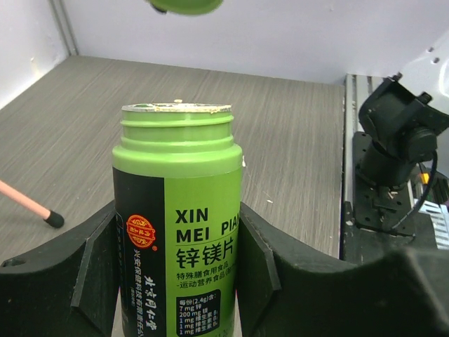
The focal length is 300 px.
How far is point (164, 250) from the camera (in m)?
0.100
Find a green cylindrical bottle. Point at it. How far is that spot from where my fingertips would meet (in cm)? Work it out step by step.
Where the fingertips would meet: at (175, 206), depth ≈ 14.9 cm
Green cylindrical bottle: at (177, 156), depth ≈ 9.4 cm
Forward = object depth - fingertip depth = 9.4 - 14.9 = -5.5 cm
Right of the fingertips ≈ 0.2 cm
Down from the fingertips ≈ -2.2 cm
Total distance = sqrt(forward^2 + right^2 + down^2) = sqrt((-5.5)^2 + 0.2^2 + (-2.2)^2) = 5.9 cm
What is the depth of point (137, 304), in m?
0.110
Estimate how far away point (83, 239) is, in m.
0.093
